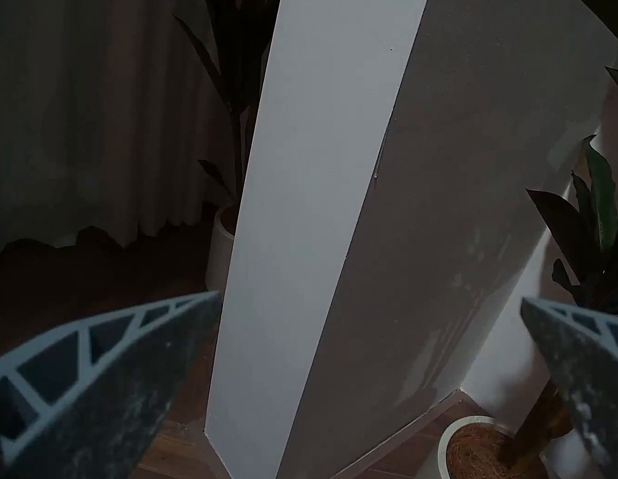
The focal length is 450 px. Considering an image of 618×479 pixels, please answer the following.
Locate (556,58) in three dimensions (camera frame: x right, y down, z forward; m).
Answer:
(0.315, -0.227, 0.506)

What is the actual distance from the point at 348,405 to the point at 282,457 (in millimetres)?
122

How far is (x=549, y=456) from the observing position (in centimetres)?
93.4

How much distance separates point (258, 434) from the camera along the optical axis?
70.8 centimetres

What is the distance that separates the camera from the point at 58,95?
100.6 centimetres

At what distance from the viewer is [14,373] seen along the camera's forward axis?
7.1 cm

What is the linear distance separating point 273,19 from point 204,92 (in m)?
0.355

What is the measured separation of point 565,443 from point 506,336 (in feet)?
0.853

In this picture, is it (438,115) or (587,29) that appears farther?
(587,29)

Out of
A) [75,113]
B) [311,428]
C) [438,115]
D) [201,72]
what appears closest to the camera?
[438,115]

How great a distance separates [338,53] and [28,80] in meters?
0.857

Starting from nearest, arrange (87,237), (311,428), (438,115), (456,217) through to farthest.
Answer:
(438,115), (456,217), (311,428), (87,237)

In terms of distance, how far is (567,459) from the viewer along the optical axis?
902mm

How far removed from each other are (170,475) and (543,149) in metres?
0.851

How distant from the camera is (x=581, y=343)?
0.263 ft

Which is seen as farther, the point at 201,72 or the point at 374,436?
the point at 201,72

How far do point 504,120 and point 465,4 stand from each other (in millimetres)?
198

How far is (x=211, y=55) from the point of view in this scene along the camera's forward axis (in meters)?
1.146

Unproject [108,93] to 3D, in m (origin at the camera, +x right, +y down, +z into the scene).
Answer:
(-0.491, -0.342, 1.062)

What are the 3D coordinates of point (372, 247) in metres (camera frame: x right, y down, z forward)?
(0.067, 0.012, 0.491)

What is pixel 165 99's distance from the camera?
1146mm

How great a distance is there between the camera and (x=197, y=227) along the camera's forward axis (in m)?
1.441

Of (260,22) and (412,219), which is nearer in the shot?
(412,219)
